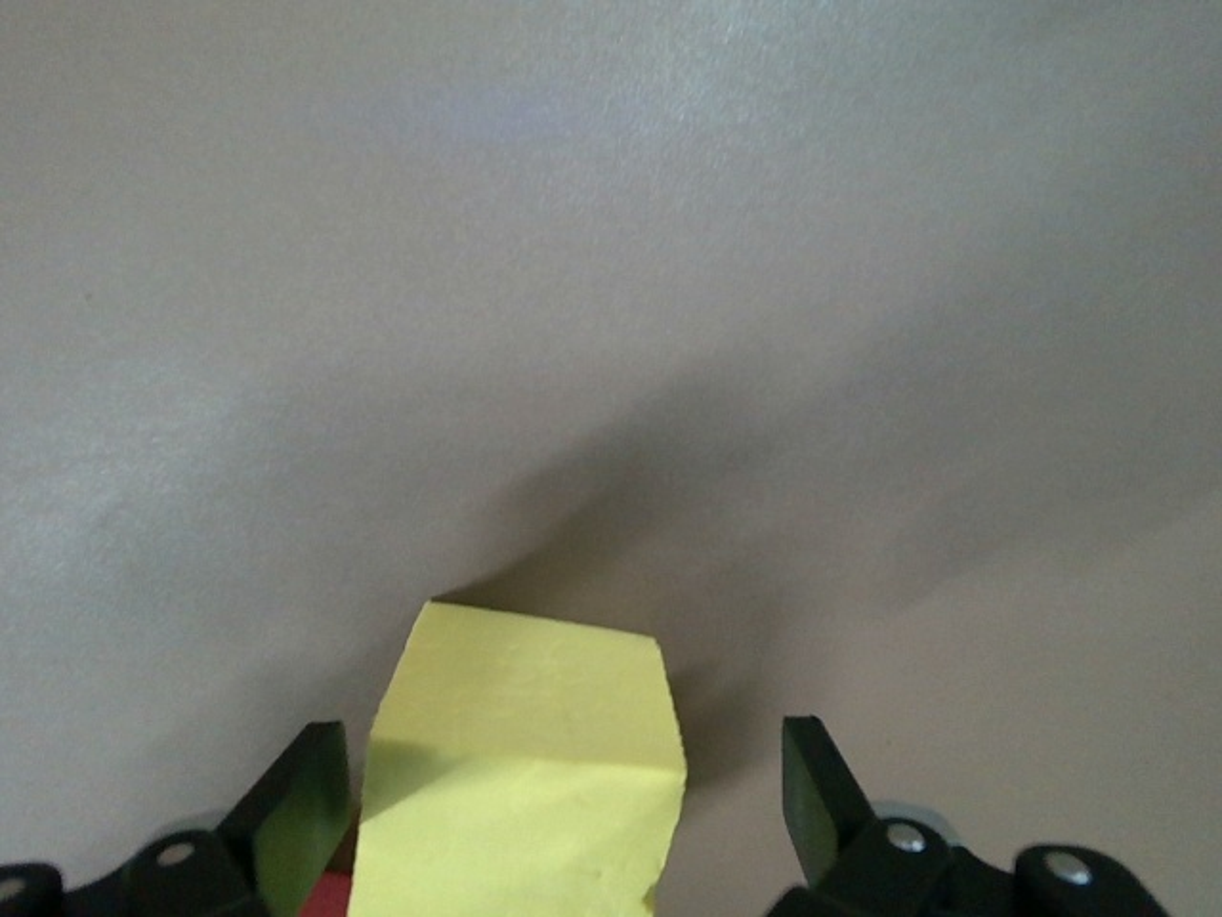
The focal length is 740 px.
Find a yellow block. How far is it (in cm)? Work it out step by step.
Pixel: (524, 768)
Opposite edges: (369, 756), (682, 792)
Size in the image = √((682 − 369)² + (792 − 756)²) = 315 px
Physical size ≈ 6.0 cm
Distance from the camera = focal length × physical size / size in the image = 740 × 6.0 / 315 = 14.1 cm
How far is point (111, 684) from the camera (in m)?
0.196
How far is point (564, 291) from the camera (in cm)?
17.7
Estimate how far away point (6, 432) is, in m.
0.179
